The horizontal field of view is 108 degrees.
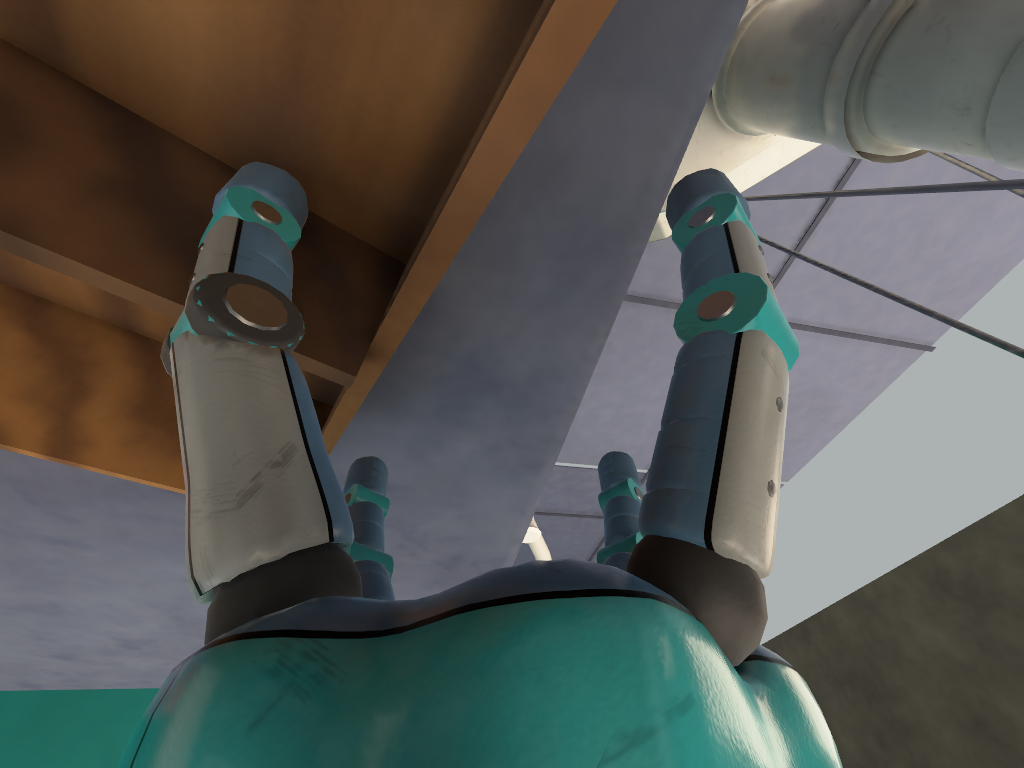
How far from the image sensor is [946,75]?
0.993 feet

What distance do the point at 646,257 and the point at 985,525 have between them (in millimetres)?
2659

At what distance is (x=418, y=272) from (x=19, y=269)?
175mm

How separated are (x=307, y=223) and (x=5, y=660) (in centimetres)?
65.1

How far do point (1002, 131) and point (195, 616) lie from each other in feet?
2.568

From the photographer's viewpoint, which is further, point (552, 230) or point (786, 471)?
point (786, 471)

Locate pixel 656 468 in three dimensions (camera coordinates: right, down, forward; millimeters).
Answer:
(20, 12, 53)

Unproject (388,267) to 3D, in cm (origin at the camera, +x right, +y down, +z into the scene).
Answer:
(-3.8, -3.6, 11.5)

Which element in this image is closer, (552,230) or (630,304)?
(552,230)

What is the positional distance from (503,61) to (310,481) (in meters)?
0.088

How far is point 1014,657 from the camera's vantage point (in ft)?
6.142

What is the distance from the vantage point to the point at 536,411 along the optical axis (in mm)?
212

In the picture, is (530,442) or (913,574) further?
(913,574)

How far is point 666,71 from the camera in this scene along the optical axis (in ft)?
0.396

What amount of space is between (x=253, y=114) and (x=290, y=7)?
1.02 inches

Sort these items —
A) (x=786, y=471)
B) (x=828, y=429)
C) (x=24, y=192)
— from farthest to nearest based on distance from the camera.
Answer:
(x=786, y=471) → (x=828, y=429) → (x=24, y=192)

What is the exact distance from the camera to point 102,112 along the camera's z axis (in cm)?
8.8

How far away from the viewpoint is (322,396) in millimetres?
187

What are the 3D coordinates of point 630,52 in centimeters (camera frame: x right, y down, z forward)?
(3.7, -10.4, 11.7)

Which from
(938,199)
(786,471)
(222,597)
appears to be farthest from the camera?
(786,471)

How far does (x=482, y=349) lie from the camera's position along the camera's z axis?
18.4cm

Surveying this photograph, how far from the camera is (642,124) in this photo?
12.9cm

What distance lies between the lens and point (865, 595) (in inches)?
99.71
